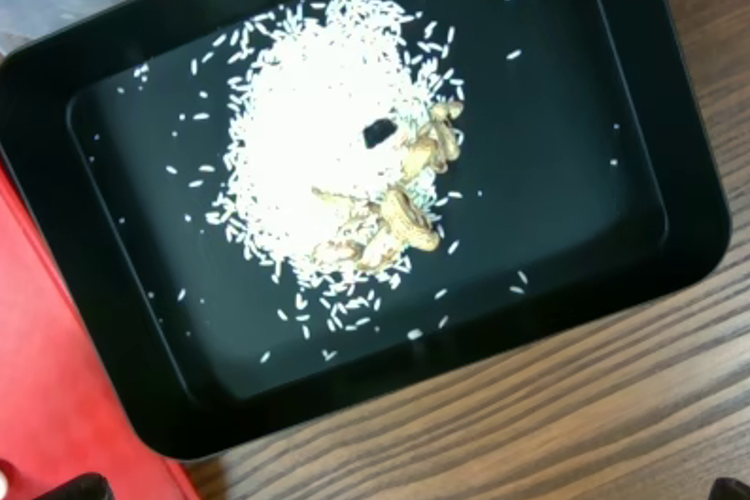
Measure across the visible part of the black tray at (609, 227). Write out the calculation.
True span ≈ 27.0 cm
Opposite edges: (58, 262), (674, 44)
Span in pixels = √((674 - 58)² + (262 - 44)²) = 653 px
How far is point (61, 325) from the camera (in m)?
0.30
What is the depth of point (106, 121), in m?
0.28
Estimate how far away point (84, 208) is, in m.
0.28
